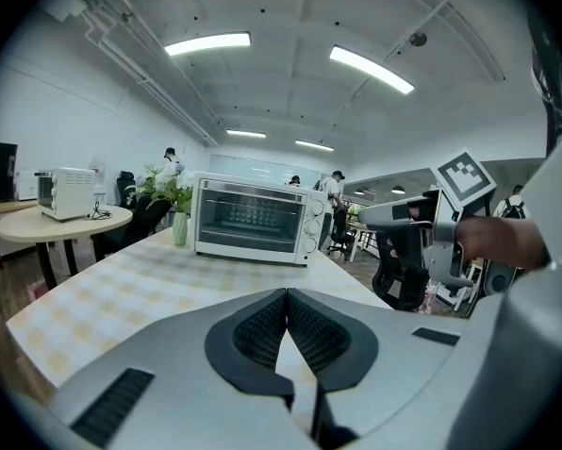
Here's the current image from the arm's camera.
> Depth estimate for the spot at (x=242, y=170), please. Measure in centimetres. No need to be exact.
528 centimetres.
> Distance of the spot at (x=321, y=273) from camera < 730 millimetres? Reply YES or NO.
YES.
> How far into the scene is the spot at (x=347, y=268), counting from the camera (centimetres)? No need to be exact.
264 centimetres.
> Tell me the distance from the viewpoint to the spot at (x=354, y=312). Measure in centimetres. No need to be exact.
7 centimetres.
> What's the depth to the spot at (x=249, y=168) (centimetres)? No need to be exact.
528 centimetres.
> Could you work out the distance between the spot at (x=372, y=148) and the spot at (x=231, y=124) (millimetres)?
5317 millimetres.
